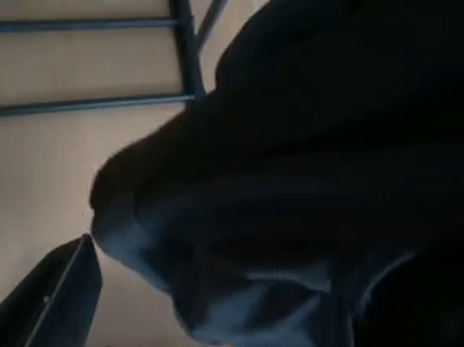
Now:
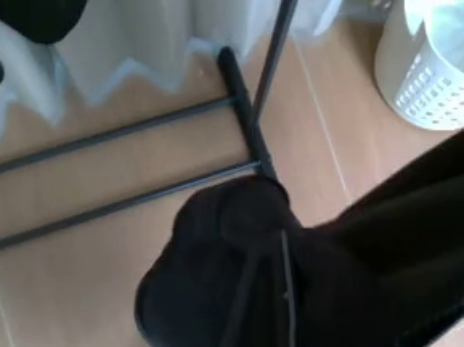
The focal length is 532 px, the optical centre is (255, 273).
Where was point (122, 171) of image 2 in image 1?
[35, 71]
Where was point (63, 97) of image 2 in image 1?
out of view
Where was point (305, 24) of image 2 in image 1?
out of view
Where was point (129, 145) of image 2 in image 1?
[47, 44]
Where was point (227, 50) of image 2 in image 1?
out of view
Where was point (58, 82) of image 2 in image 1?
out of view
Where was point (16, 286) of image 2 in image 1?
out of view
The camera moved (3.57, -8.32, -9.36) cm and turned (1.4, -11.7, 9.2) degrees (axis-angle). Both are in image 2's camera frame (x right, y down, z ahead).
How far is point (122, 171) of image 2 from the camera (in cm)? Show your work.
In image 1: (35, 71)
Lens distortion: small
Corrected for the turn = (35, 71) rotated by (-1.4, 11.7, -9.2) degrees = (129, 125)
Parallax in y = 125 - 171 = -46 px
Pixels from centre = 125 - 273 = -148 px
Depth = (focal length × move down - pixels from centre × move ahead) / parallax = (532 × (-8.32) - (-148) × (-9.36)) / (-46) = (-4426.24 - 1385.28) / (-46) = -5811.52 / (-46) = 126.3 cm
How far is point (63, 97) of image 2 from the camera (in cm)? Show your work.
In image 1: out of view, so can't triangulate
Depth by eye ≈ 121.8 cm
